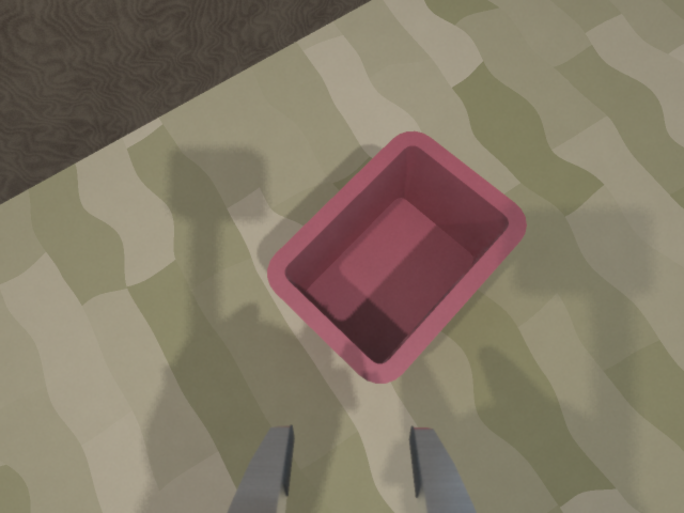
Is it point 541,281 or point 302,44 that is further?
point 302,44

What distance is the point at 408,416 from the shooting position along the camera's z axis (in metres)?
0.216

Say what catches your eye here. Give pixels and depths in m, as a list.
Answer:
- bin [395,254]: 0.236 m

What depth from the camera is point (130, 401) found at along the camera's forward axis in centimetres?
22.3

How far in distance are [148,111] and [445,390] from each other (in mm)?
689

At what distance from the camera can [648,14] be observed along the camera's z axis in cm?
27.6

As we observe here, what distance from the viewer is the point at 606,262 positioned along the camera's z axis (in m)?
0.233

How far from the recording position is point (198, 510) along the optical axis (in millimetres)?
208

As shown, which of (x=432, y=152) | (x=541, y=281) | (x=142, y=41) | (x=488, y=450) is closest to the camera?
(x=432, y=152)

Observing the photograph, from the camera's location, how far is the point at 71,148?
0.678 meters

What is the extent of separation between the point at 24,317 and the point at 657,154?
1.242ft

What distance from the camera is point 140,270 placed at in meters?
0.243

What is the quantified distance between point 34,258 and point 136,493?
145 millimetres

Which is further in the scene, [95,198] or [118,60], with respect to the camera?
[118,60]

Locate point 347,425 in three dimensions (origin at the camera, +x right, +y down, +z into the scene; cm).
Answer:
(0.3, 8.7, 21.5)

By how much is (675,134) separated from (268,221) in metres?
0.249

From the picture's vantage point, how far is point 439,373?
8.68 inches

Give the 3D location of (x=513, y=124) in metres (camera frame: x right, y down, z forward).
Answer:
(0.105, -0.081, 0.258)
